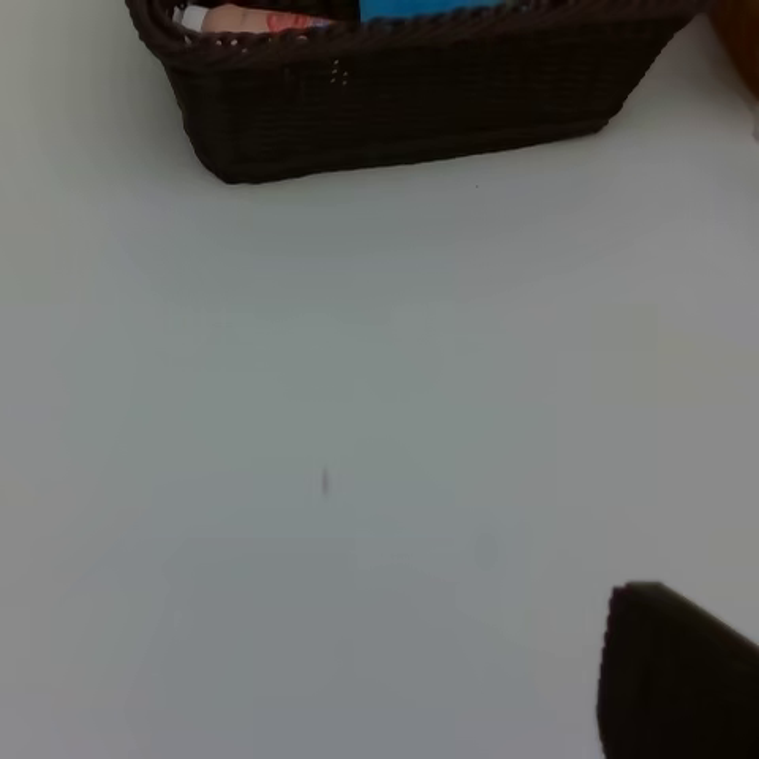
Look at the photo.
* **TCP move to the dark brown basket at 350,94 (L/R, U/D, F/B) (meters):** 0.031 to the right, 0.035 up, 0.268 forward
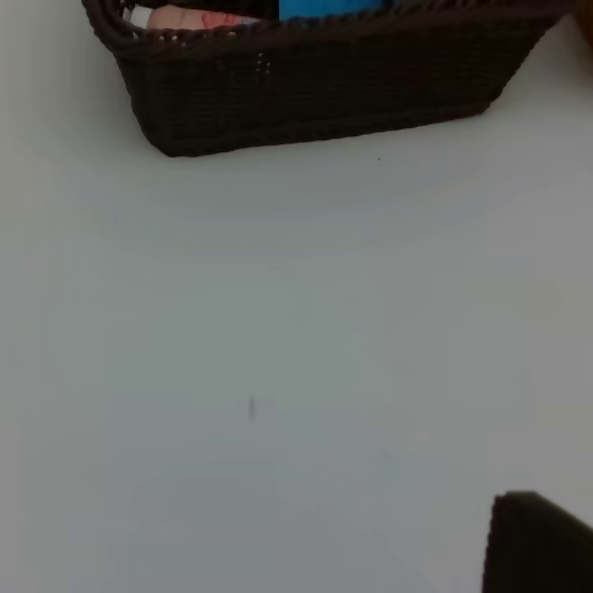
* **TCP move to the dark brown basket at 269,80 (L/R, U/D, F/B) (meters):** 0.029 to the right, 0.035 up, 0.268 forward
